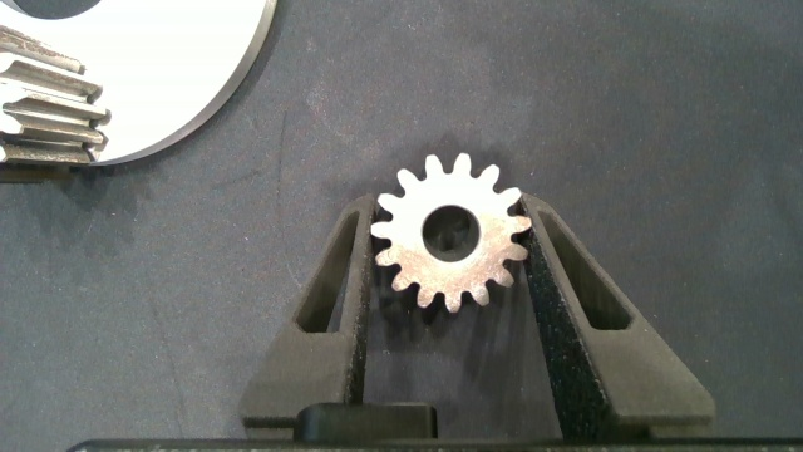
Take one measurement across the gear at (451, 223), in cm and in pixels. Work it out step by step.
Real span ≈ 3.7 cm
Endpoints: (440, 292), (464, 153)
Apparent span = √((464 − 440)² + (292 − 153)²) = 141 px
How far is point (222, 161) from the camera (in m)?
0.134
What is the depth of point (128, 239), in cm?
13.9
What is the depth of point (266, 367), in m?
0.070
